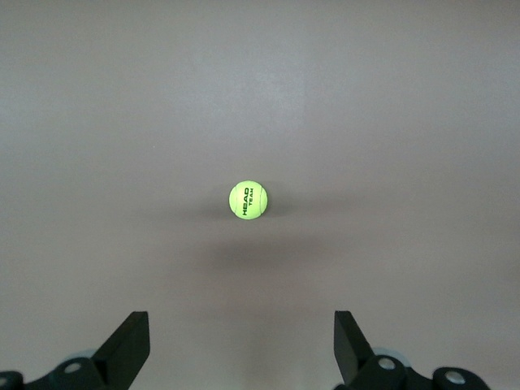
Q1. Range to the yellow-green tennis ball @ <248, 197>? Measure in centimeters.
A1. 51.9 cm

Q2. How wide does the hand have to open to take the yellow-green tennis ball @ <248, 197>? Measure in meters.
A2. 0.063 m

